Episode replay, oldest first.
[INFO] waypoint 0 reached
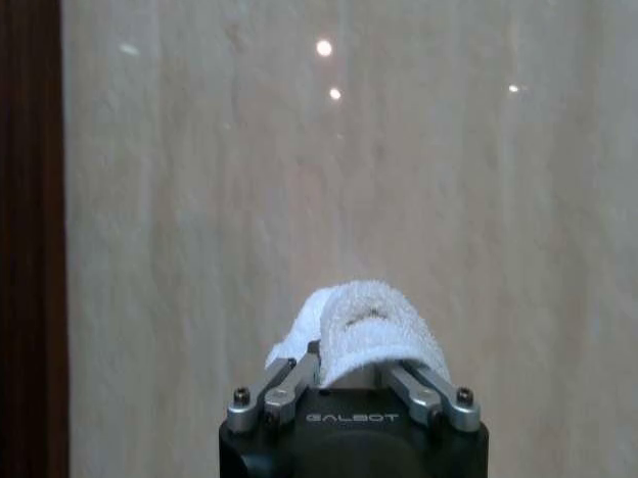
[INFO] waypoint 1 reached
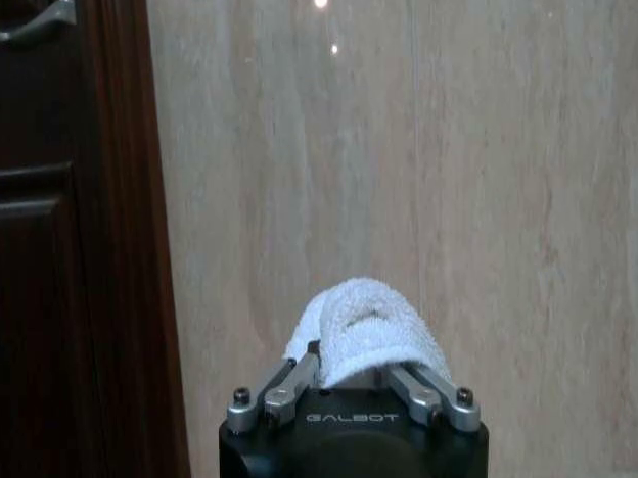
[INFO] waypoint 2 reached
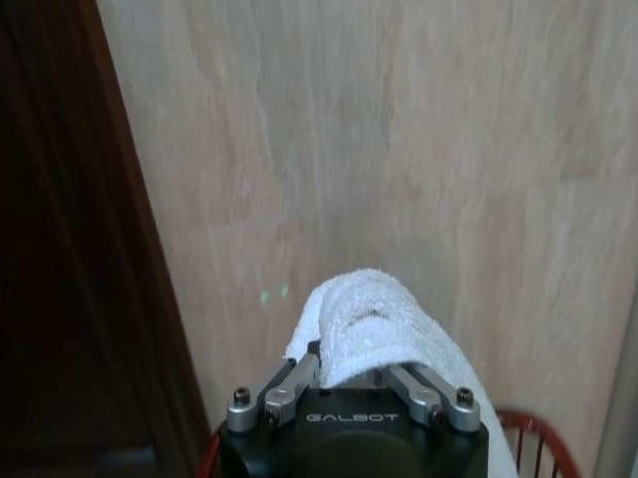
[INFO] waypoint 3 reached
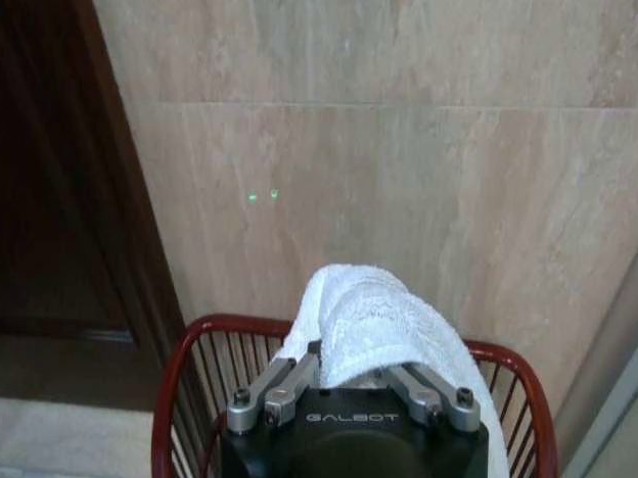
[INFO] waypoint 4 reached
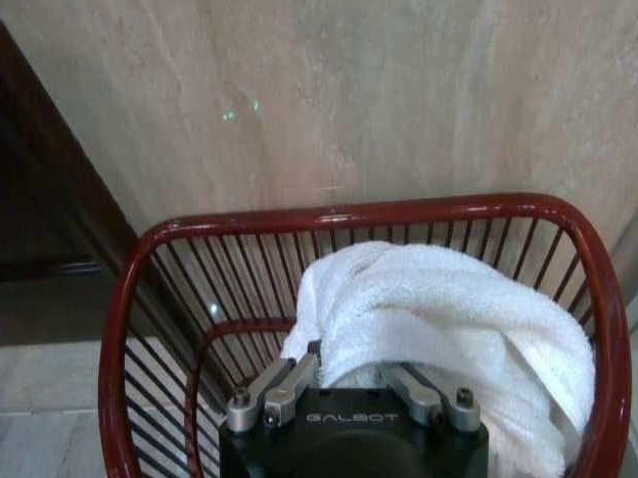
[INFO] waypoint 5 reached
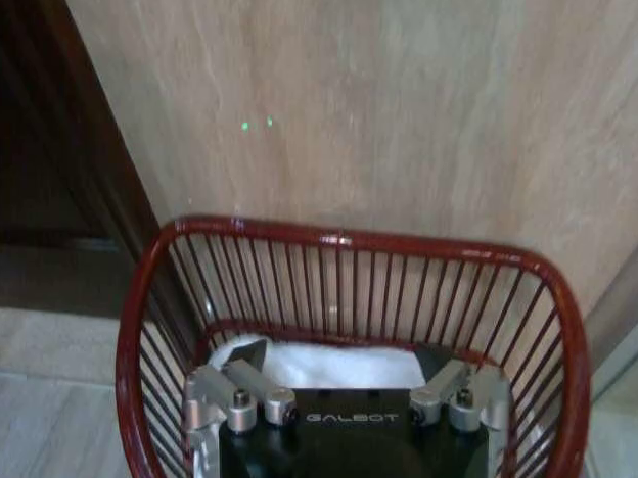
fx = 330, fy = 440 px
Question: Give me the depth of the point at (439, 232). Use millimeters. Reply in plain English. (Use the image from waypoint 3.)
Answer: Approximately 303 millimeters.

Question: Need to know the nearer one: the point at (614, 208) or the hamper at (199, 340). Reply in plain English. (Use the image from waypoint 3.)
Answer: Should be the point at (614, 208).

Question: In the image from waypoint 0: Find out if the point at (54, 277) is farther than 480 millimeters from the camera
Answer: Nope.

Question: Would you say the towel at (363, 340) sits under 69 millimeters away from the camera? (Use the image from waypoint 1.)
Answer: Nope.

